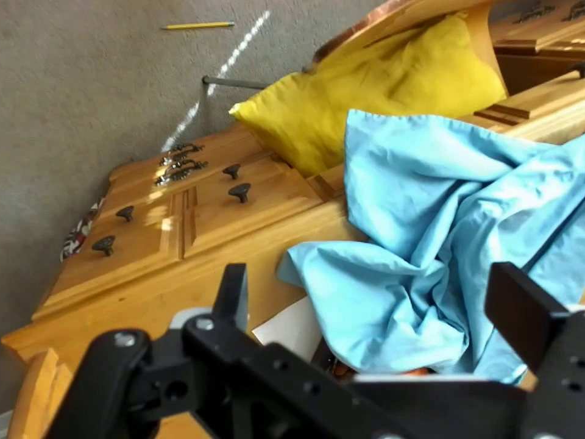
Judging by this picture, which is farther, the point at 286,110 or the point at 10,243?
the point at 10,243

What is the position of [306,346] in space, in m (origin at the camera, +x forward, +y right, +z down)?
(0.534, 0.017, 0.152)

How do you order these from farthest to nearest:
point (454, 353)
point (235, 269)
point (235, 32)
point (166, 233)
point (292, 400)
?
point (235, 32) → point (166, 233) → point (454, 353) → point (235, 269) → point (292, 400)

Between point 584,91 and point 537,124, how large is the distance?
93 mm

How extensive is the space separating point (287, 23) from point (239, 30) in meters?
0.133

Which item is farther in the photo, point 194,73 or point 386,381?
point 194,73

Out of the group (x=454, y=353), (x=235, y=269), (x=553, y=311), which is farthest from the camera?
(x=454, y=353)

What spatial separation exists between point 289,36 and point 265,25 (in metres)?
0.070

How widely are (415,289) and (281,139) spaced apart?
341 millimetres

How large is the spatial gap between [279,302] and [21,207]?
96.6 cm

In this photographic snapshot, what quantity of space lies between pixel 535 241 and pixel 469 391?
0.449 m

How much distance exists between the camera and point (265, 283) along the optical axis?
0.508m

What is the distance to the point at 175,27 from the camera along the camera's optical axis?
1117 mm

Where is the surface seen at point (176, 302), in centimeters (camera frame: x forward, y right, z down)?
(49.5, -12.9, 9.2)

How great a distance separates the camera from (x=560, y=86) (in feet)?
1.936

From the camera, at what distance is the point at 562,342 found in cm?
10.0

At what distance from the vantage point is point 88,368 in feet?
0.318

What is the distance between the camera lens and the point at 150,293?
1.600 feet

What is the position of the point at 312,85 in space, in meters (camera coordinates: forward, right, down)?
(0.706, 0.032, -0.211)

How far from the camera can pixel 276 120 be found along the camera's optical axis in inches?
28.09

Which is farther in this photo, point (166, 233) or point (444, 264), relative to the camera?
point (166, 233)

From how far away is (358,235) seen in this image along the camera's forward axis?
505mm

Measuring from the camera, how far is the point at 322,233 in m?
0.496
